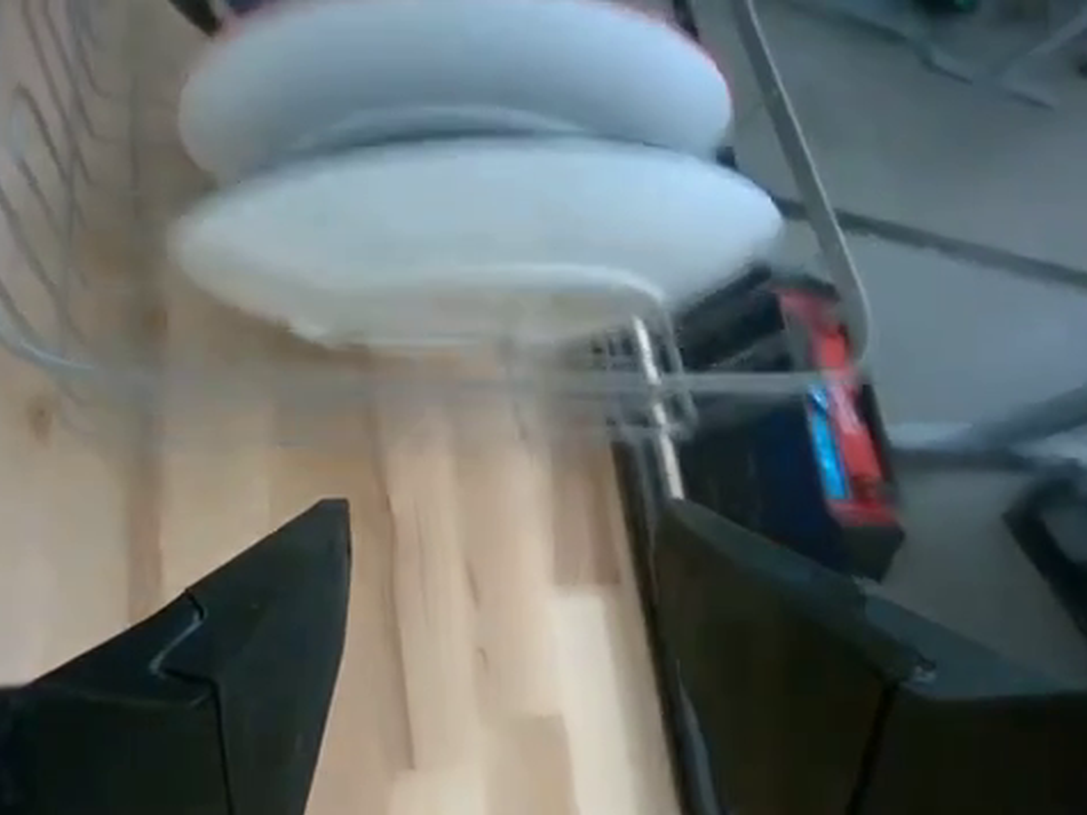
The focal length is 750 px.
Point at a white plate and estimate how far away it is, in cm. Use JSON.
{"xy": [422, 67], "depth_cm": 21.3}
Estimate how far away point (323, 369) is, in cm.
36.0
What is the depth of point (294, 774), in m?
0.080
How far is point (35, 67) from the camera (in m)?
0.364
